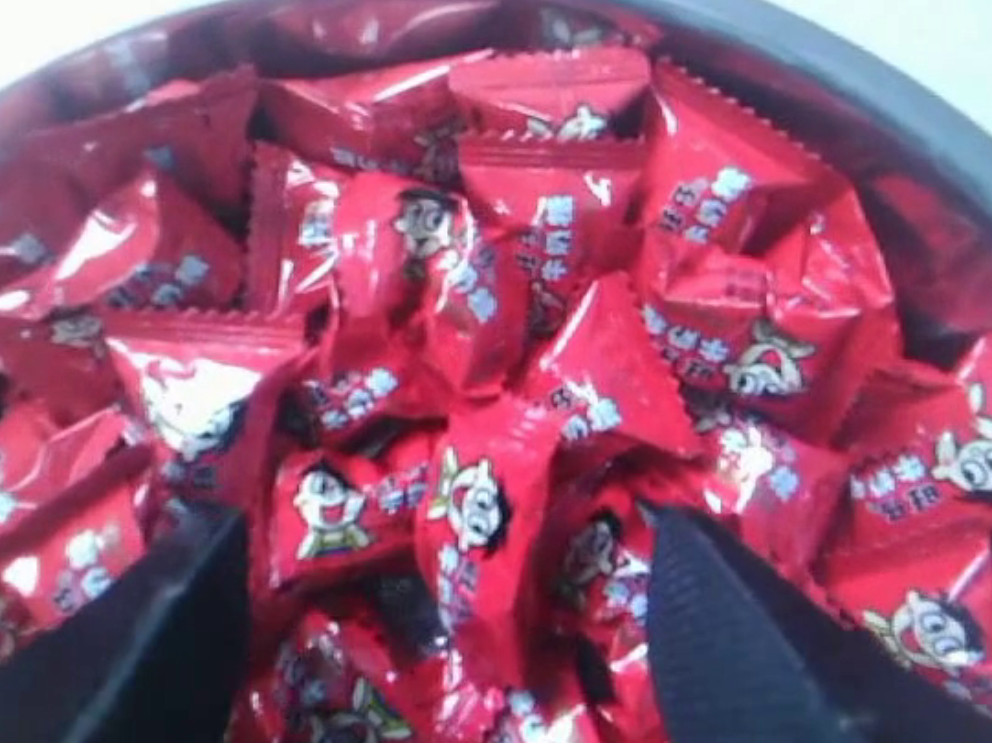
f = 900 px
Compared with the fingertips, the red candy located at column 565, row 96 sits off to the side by 0.018 m right.
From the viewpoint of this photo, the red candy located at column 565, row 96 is 0.137 m away.
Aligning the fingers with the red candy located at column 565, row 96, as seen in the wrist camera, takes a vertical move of 0.057 m up.
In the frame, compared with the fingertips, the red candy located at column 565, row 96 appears higher.
